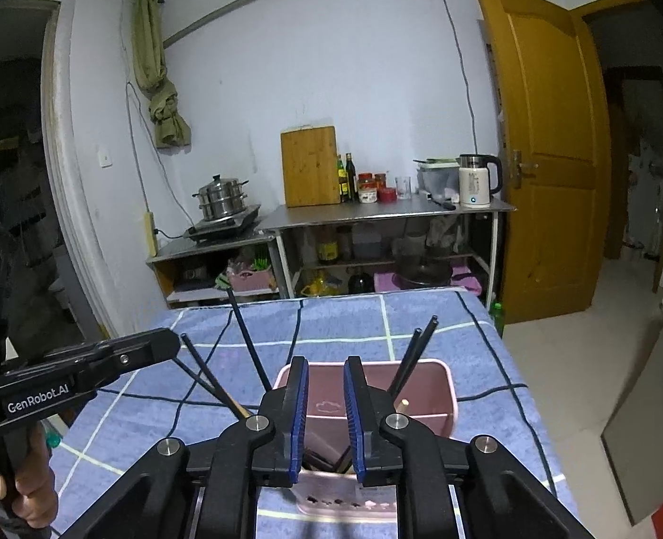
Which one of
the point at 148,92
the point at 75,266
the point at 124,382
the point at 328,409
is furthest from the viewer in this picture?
the point at 148,92

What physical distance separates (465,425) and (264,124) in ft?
5.489

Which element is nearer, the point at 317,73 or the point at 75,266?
the point at 75,266

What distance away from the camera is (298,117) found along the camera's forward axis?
1475 millimetres

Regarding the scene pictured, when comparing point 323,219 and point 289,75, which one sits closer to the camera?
point 323,219

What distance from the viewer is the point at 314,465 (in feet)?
0.722

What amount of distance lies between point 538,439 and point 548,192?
4.582 feet

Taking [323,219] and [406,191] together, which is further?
[406,191]

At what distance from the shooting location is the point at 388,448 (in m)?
0.069

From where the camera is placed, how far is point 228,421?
1.148ft

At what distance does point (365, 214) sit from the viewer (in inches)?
49.42

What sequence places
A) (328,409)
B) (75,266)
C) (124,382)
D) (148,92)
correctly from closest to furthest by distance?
(328,409) → (124,382) → (75,266) → (148,92)

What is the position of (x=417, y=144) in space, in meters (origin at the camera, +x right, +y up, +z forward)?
(0.475, 0.703, 1.473)

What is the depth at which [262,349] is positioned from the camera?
1.632 ft

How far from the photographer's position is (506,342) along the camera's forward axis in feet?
4.340

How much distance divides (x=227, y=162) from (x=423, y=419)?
1.729 m

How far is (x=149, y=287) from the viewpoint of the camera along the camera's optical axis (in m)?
1.327

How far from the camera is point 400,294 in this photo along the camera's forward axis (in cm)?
59.4

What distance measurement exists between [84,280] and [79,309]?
2.410ft

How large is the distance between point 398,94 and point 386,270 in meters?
0.999

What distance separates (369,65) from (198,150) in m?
1.114

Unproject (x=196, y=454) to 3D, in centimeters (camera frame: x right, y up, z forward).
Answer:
(-3.9, -5.2, 6.5)

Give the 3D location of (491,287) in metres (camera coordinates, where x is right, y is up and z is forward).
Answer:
(0.795, -0.077, 1.300)
